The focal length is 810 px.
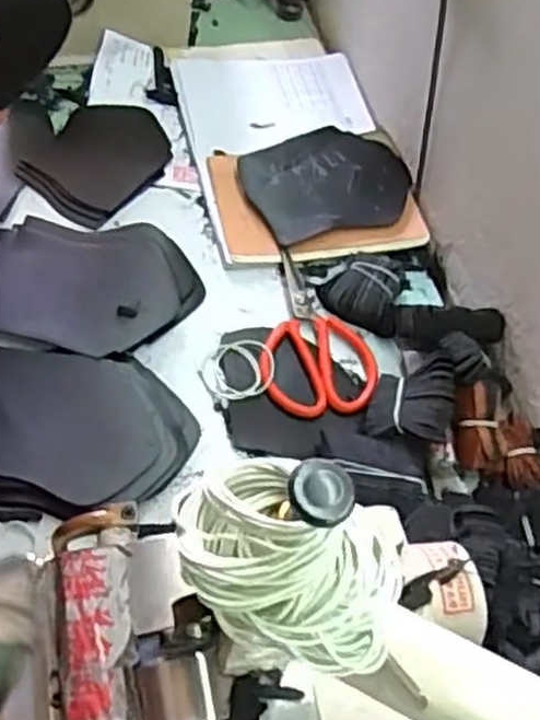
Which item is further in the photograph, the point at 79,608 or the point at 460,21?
the point at 460,21

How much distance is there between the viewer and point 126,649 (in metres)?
0.452

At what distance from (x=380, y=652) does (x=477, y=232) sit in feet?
1.710

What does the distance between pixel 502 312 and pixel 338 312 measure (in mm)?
141

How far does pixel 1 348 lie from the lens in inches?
25.99

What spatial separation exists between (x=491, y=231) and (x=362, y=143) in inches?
6.93

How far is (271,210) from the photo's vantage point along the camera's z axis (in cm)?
79.3

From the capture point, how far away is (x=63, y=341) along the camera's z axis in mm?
683

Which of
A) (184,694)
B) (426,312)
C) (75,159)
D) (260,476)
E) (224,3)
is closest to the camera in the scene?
(260,476)

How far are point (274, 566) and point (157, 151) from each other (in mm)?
630

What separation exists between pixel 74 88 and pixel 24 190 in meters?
0.162

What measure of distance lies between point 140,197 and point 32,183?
0.357 ft

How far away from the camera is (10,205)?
2.491ft

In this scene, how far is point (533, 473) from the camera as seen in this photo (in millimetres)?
681

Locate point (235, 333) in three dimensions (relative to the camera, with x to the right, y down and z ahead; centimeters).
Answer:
(-3.2, -2.5, 72.8)

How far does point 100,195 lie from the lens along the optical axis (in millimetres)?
774

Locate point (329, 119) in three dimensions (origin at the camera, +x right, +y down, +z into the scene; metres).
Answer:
(0.063, -0.261, 0.869)

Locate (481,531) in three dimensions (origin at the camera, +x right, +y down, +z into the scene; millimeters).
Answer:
(150, 121, 608)

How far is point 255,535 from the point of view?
0.954 ft

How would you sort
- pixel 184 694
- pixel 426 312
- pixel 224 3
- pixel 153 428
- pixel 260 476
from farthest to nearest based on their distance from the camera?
pixel 224 3 > pixel 426 312 > pixel 153 428 > pixel 184 694 > pixel 260 476

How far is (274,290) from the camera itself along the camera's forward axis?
765 millimetres

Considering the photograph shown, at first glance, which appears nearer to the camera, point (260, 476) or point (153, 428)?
point (260, 476)

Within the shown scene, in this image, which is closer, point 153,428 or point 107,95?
point 153,428
